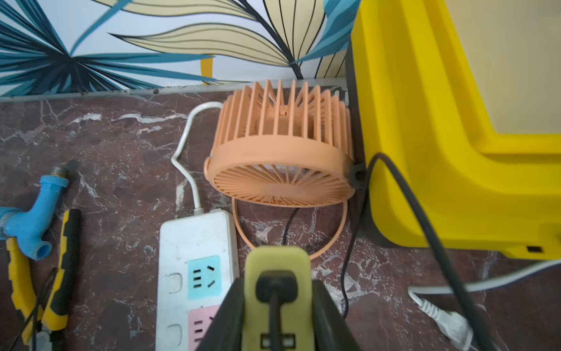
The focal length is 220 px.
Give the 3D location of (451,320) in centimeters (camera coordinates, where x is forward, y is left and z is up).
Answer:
(20.8, -15.9, -12.5)

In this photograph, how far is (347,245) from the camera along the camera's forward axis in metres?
0.250

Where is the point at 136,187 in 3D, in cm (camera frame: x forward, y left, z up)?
(29.4, 19.9, -1.5)

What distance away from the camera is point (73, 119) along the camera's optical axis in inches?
13.51

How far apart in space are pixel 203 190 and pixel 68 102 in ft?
0.986

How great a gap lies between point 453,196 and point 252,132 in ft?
0.374

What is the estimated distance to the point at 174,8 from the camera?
262 mm

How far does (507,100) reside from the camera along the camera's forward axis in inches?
3.78

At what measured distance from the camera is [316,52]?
31.7 cm

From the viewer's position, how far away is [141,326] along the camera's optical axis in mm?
237

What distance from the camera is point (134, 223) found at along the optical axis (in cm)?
27.6

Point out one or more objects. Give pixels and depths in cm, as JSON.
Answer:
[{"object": "blue tap", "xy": [30, 217], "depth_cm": 26.4}, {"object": "orange fan", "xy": [280, 164], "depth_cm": 13.9}]

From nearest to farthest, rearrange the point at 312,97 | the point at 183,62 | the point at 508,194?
1. the point at 508,194
2. the point at 312,97
3. the point at 183,62

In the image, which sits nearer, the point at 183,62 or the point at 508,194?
the point at 508,194

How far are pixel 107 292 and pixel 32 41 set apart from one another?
0.347 meters

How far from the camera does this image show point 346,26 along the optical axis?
283 mm

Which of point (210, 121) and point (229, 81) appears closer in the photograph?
point (210, 121)

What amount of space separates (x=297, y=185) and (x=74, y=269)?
0.937 feet
